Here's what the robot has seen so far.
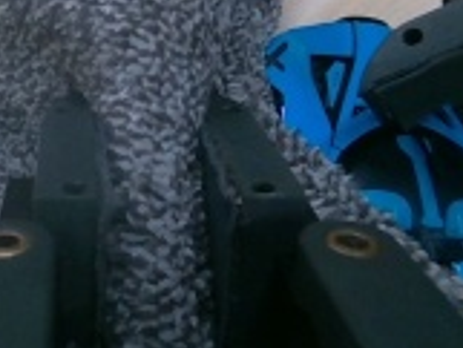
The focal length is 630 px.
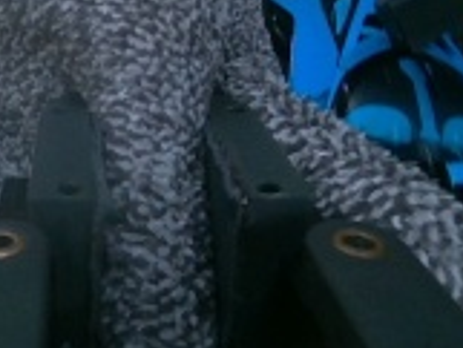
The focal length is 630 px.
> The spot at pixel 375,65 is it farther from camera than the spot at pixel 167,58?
Yes.
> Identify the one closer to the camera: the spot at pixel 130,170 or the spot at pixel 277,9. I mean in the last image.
The spot at pixel 130,170.
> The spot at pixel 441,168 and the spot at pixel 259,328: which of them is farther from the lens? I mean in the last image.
The spot at pixel 441,168.
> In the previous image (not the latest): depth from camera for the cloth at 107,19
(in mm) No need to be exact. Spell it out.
Eighty-three millimetres.
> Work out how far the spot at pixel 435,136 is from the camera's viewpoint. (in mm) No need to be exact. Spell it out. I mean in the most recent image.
One hundred twenty-nine millimetres.
